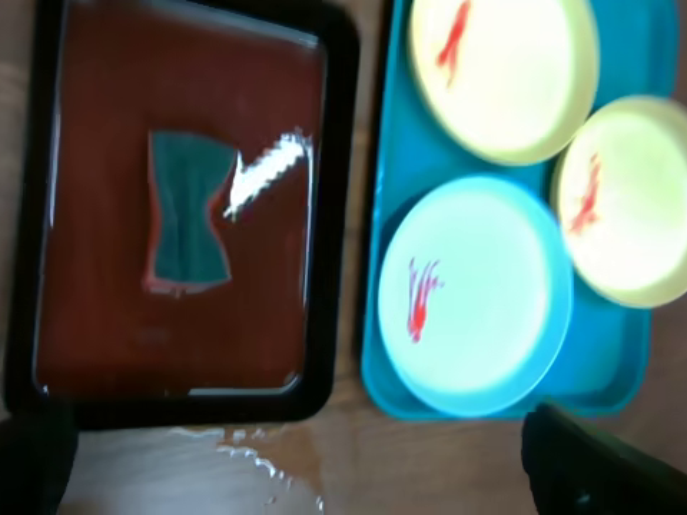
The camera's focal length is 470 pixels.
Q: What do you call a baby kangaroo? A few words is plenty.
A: A joey
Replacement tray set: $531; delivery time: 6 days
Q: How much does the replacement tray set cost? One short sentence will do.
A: The replacement tray set costs $531.
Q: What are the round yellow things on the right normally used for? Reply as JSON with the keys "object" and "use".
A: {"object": "plate", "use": "serving food"}
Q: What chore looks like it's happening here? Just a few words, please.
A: Washing dishes
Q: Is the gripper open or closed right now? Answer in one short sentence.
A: The gripper is open.
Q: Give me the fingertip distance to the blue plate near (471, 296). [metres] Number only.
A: 0.314
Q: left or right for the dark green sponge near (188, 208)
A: left
